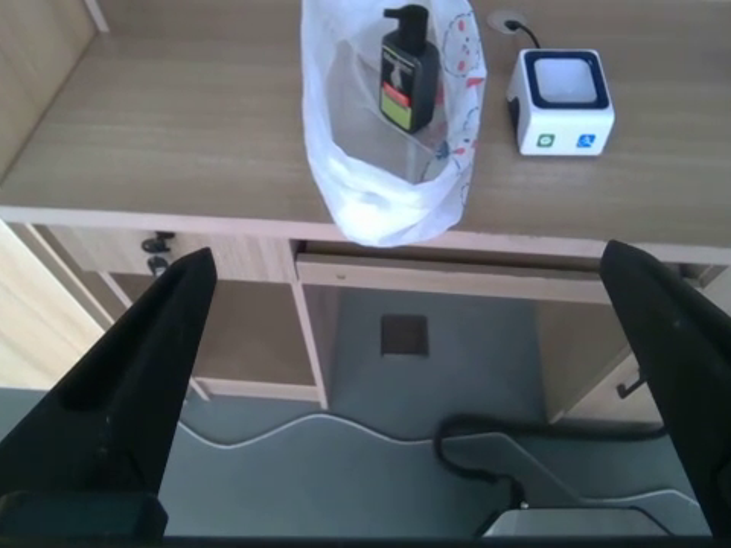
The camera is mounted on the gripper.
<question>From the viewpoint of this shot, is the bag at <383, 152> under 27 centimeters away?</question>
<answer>No</answer>
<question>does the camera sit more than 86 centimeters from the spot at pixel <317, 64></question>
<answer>No</answer>
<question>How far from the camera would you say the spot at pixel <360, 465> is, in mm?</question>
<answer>Approx. 1039 millimeters</answer>
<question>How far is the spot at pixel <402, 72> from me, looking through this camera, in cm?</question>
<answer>Approx. 52.0 centimeters</answer>
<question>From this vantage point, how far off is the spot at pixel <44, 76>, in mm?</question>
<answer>Approx. 587 millimeters</answer>
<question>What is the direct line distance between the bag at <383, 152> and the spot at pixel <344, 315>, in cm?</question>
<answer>Approx. 71.6 centimeters</answer>
